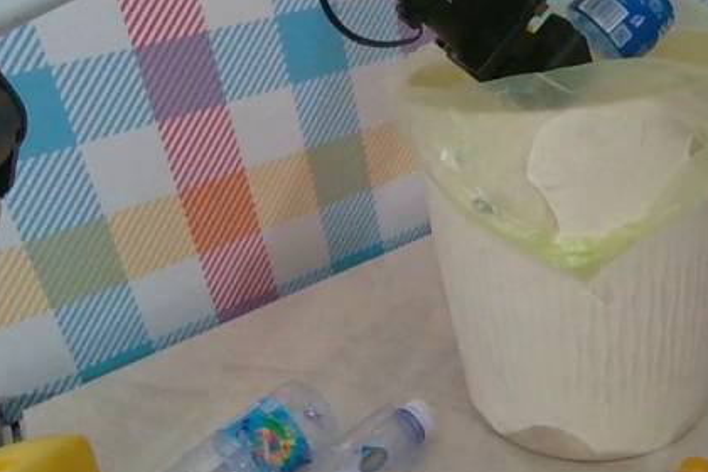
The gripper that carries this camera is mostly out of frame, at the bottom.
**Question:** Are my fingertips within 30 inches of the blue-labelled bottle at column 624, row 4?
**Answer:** Yep.

